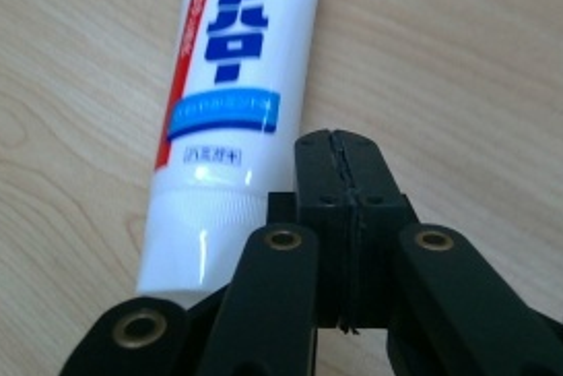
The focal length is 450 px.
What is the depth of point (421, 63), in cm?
17.0
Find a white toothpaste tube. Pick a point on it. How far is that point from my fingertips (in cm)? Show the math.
Where the fingertips would meet: at (329, 164), depth ≈ 11.2 cm
White toothpaste tube: at (232, 120), depth ≈ 12.6 cm
Forward = object depth - fingertip depth = 12.6 - 11.2 = 1.4 cm
Right of the fingertips ≈ -2.6 cm
Down from the fingertips ≈ -1.1 cm
Straight-line distance = sqrt(forward^2 + right^2 + down^2) = sqrt(1.4^2 + (-2.6)^2 + (-1.1)^2) = 3.2 cm
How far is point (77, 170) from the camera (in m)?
0.159
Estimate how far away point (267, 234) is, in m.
0.072
